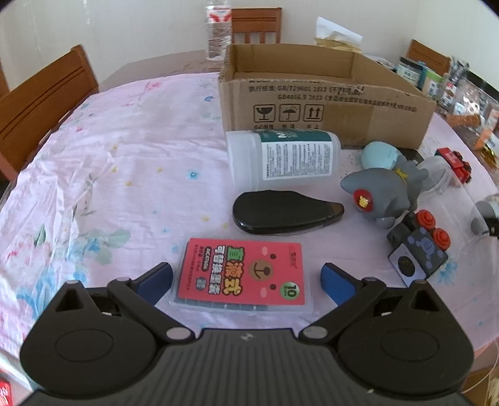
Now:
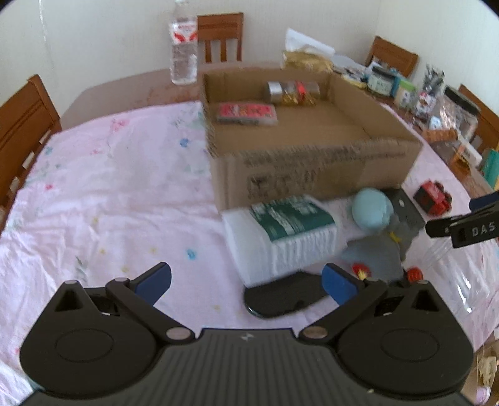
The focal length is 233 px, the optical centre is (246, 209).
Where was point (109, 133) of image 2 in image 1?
[143, 92]
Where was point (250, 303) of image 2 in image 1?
[238, 213]
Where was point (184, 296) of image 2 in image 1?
[176, 206]
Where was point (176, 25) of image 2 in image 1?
[212, 7]
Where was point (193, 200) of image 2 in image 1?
[206, 136]
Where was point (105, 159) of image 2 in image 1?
[134, 107]
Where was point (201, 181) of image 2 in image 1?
[217, 124]
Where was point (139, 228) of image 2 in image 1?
[152, 153]
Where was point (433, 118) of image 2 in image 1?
[457, 104]
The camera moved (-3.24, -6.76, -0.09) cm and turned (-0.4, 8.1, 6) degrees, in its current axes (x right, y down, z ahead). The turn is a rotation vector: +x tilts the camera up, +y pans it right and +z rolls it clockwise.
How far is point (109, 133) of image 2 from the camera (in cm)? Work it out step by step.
Same point in image 1: (143, 92)
Lens distortion: too large to triangulate
Estimated depth ~ 32.3 cm
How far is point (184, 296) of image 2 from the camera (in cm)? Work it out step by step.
Same point in image 1: (176, 206)
Lens distortion: too large to triangulate
Estimated depth ~ 17.8 cm
